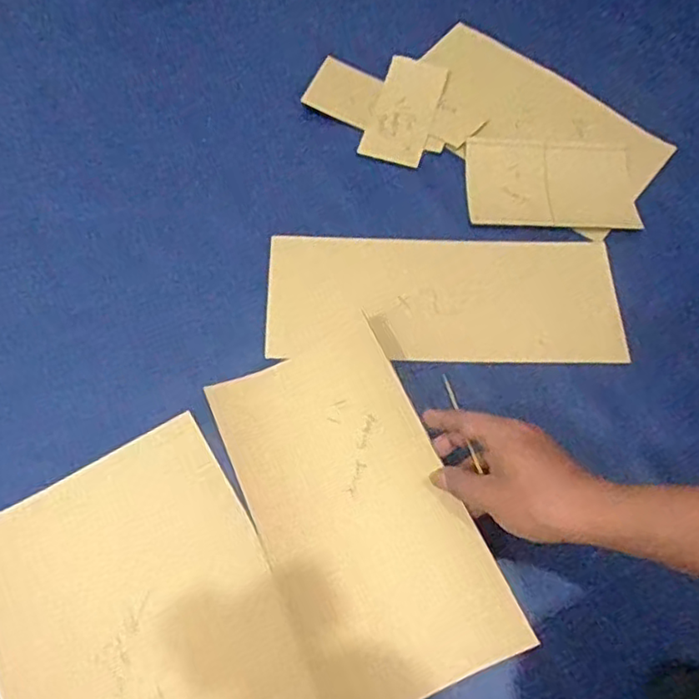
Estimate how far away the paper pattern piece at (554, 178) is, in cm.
69.3
